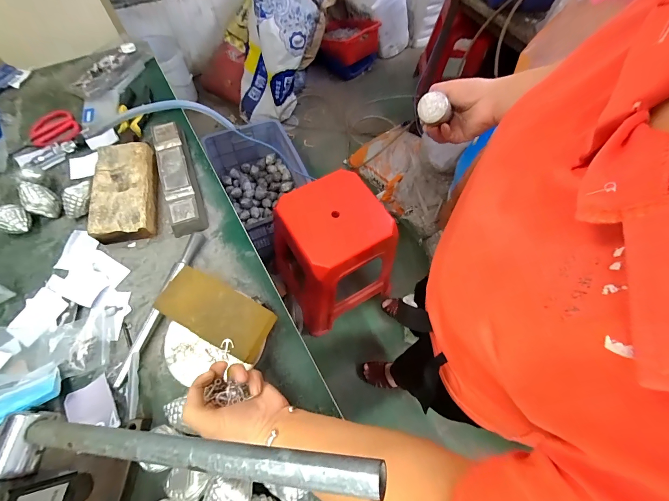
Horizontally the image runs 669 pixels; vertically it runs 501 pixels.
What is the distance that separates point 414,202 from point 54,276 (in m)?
1.104

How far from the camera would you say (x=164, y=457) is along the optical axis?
209 mm

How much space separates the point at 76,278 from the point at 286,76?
118.3 centimetres

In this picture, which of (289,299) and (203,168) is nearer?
(203,168)

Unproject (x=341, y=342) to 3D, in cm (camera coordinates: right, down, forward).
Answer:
(2.7, 36.0, 117.5)

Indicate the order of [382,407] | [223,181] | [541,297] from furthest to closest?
[223,181] → [382,407] → [541,297]

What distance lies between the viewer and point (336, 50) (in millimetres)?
1564

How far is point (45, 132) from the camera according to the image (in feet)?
1.996

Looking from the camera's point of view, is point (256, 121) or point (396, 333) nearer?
point (396, 333)

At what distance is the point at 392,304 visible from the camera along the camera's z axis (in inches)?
46.73

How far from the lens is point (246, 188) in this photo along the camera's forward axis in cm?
137.0

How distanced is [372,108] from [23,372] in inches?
63.80

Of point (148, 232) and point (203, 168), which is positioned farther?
point (203, 168)

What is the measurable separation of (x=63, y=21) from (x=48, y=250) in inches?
47.16

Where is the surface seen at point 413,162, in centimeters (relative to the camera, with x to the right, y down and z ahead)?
(34.7, -38.8, 133.2)

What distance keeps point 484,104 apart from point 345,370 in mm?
1003

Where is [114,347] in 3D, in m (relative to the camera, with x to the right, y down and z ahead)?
(-0.318, 0.140, 0.435)

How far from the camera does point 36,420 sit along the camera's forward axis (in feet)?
0.898

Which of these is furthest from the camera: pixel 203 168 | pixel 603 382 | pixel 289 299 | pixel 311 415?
pixel 289 299

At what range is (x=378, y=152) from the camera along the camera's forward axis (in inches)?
52.96

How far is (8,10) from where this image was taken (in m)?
1.023

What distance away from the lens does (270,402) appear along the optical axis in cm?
32.7

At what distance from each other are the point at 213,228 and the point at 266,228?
0.605 meters
